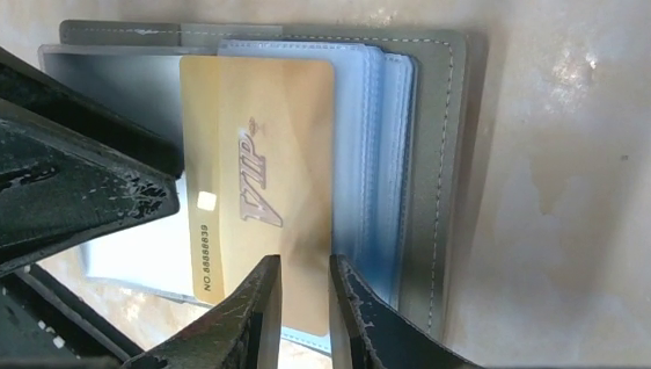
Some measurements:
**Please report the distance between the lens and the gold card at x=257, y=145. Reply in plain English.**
About 150 mm.

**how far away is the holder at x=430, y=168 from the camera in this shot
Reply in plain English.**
It's about 128 mm away.

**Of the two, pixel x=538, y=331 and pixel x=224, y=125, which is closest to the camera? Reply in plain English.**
Going with pixel x=538, y=331.

